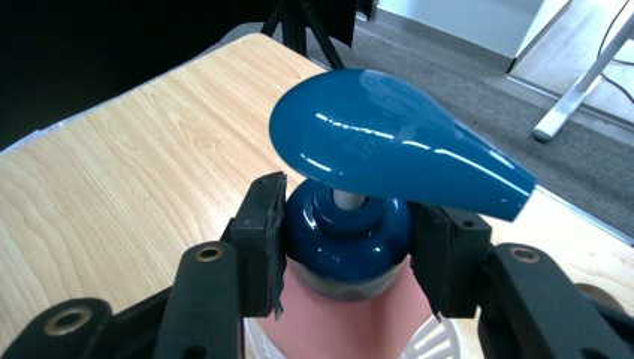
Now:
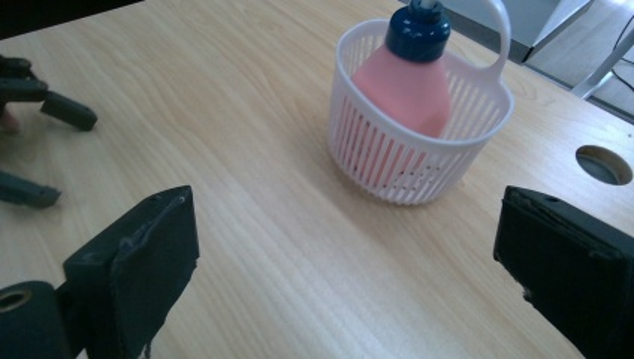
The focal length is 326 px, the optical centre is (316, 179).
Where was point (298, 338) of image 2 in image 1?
out of view
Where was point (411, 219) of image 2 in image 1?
out of view
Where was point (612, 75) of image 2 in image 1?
[601, 78]
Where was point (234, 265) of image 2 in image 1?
out of view
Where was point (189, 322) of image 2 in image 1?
out of view
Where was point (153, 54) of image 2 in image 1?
[71, 203]
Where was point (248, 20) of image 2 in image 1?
[183, 136]
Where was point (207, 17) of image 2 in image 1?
[136, 138]
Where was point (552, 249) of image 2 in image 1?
on the gripper
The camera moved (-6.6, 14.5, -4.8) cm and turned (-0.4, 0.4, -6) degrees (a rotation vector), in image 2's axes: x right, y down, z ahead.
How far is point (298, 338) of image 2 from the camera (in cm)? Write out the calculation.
Same point in image 1: out of view, so can't triangulate
Estimated depth: about 21.1 cm
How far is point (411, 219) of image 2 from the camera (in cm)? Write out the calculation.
Same point in image 1: out of view, so can't triangulate
Estimated depth: about 26.7 cm
